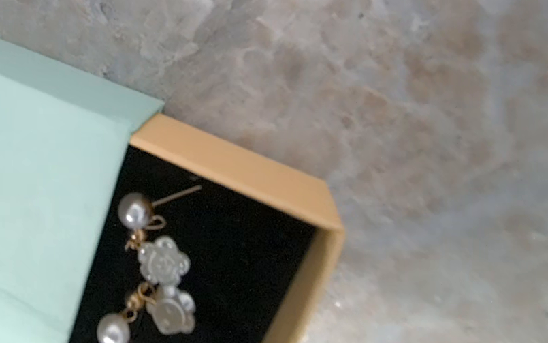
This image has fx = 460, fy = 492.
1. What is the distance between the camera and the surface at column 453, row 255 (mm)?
135
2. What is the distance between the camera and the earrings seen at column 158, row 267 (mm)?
109
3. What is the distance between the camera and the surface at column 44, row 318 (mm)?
99
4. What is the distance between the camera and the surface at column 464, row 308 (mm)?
138
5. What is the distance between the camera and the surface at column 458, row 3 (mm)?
120
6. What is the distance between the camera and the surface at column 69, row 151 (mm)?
88
